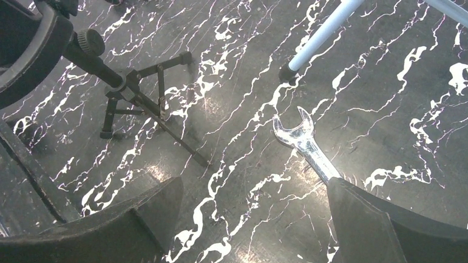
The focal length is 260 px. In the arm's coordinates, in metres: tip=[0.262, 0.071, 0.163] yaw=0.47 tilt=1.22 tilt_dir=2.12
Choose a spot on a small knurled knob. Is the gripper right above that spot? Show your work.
Small knurled knob: pixel (91, 45)
Spot straight below the gripper: (285, 209)
Error right in the picture ≈ -0.141 m
Error up in the picture ≈ 0.126 m
Picture right, in the arm's axes = (cos(yaw), sin(yaw)) = (cos(0.47), sin(0.47)) = (0.892, 0.453)
Picture up, in the arm's axes = (-sin(yaw), cos(yaw)) = (-0.453, 0.892)
Move = error right × picture right + error up × picture up = -0.141 × (0.892, 0.453) + 0.126 × (-0.453, 0.892) = (-0.183, 0.049) m
Goal = tip + move = (0.262, 0.071) + (-0.183, 0.049) = (0.079, 0.120) m
Distance to move = √((-0.183)² + 0.049²) = 0.189 m
Lined up (within 0.02 m)? 0.189 ≥ 0.02, so no
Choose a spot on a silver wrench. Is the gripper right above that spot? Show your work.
Silver wrench: pixel (297, 137)
Spot straight below the gripper: (285, 209)
Error right in the picture ≈ 0.018 m
Error up in the picture ≈ 0.080 m
Picture right, in the arm's axes = (cos(yaw), sin(yaw)) = (cos(0.47), sin(0.47)) = (0.892, 0.453)
Picture up, in the arm's axes = (-sin(yaw), cos(yaw)) = (-0.453, 0.892)
Move = error right × picture right + error up × picture up = 0.018 × (0.892, 0.453) + 0.080 × (-0.453, 0.892) = (-0.020, 0.080) m
Goal = tip + move = (0.262, 0.071) + (-0.020, 0.080) = (0.242, 0.151) m
Distance to move = √((-0.020)² + 0.080²) = 0.082 m
Lined up (within 0.02 m)? 0.082 ≥ 0.02, so no
